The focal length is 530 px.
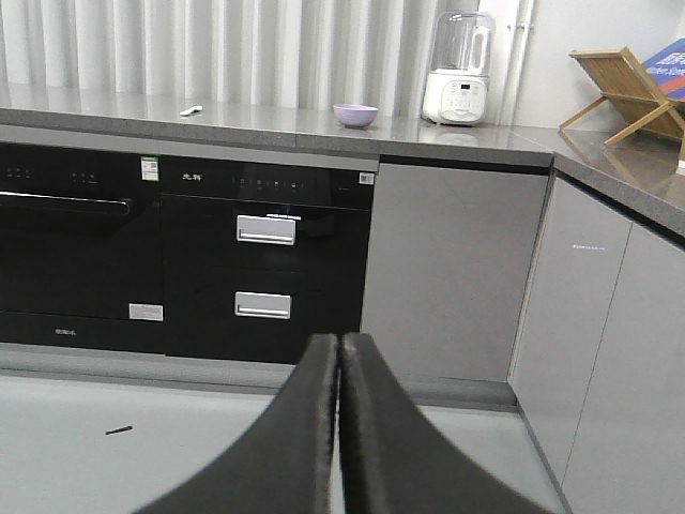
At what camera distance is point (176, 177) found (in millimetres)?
1456

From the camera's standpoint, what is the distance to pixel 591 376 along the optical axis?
3.723 ft

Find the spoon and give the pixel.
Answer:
[189, 111]

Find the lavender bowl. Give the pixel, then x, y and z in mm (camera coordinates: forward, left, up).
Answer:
(354, 116), at (1526, -38, 358)

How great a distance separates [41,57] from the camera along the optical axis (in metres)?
2.000

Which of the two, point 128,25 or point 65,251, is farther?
point 128,25

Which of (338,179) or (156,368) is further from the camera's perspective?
(156,368)

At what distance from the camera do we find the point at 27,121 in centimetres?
140.7

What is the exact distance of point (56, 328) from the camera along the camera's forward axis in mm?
1618

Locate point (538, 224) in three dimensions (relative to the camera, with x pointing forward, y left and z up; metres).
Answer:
(1.472, -0.541, 0.047)

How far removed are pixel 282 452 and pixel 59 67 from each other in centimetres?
229.1

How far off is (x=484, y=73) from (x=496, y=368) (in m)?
0.961

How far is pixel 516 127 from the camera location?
189.6cm

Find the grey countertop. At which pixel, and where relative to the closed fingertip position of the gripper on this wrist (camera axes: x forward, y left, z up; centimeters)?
[267,132], offset (127.6, 19.5, 31.6)

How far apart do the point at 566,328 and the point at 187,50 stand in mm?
1559

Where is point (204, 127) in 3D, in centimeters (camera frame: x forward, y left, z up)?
(139.7, 35.7, 29.7)

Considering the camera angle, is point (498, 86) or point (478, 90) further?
point (498, 86)

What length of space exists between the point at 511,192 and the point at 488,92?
520 mm

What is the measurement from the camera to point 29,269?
1548 mm

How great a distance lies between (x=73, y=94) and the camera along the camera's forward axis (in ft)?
5.855
